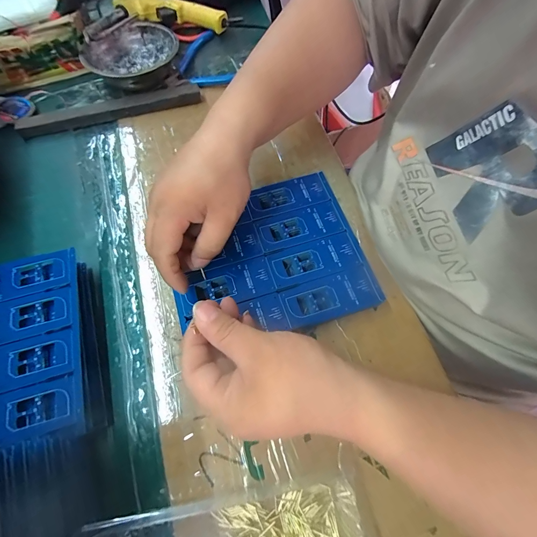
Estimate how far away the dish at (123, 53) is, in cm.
43.3
